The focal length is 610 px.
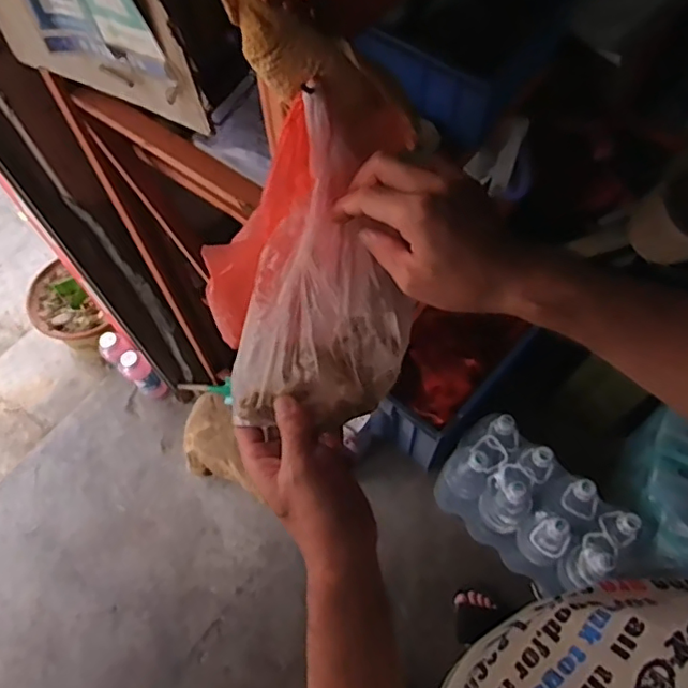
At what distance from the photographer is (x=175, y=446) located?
5.670 feet

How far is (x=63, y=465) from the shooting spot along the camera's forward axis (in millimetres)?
1713

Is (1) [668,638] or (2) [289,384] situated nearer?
(1) [668,638]

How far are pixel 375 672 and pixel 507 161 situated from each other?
3.189ft

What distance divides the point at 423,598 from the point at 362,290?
132.0cm

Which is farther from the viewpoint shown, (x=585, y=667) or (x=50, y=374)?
(x=50, y=374)

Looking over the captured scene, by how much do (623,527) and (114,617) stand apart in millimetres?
1224

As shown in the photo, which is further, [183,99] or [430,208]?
[183,99]

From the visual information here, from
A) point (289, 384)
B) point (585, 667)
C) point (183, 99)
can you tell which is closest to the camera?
point (585, 667)

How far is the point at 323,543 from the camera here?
0.419m

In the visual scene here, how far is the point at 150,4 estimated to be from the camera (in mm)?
456

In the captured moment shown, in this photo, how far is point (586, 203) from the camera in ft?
5.276

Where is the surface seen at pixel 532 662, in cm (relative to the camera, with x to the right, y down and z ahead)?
(11.9, 20.2, 38.4)

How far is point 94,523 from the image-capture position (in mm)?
1631

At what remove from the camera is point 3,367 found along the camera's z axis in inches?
80.41

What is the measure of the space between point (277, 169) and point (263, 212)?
3.4 cm

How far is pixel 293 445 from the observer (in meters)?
0.429

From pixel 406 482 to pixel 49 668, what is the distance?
3.259ft

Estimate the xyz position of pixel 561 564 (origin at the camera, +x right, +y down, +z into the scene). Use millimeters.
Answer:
(475, 482, 1327)

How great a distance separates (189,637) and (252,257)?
1339 mm

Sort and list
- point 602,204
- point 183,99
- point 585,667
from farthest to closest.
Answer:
1. point 602,204
2. point 183,99
3. point 585,667

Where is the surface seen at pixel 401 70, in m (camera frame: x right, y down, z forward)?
(0.075, -0.360, 0.798)

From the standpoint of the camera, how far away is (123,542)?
5.294 feet
